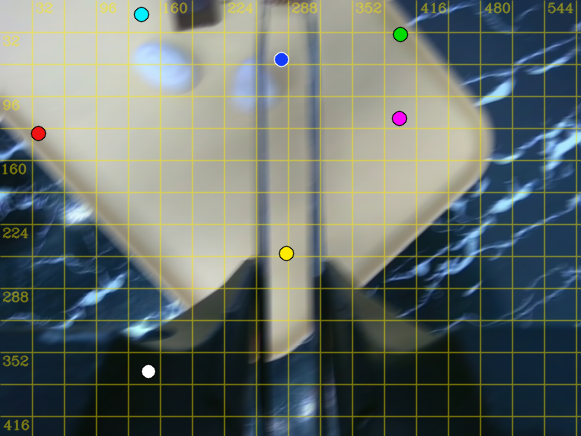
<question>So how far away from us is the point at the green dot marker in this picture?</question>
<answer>223 mm</answer>
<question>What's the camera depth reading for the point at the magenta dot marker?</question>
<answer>230 mm</answer>
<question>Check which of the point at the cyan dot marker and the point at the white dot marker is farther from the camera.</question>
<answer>The point at the cyan dot marker</answer>
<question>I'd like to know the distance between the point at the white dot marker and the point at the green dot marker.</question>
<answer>241 mm</answer>
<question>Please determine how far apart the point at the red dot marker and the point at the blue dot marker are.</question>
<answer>158 mm</answer>
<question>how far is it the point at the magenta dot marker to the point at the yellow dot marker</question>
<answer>114 mm</answer>
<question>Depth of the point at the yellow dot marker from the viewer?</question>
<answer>231 mm</answer>
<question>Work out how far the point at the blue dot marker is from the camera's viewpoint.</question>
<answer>224 mm</answer>
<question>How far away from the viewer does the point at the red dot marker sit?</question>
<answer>216 mm</answer>
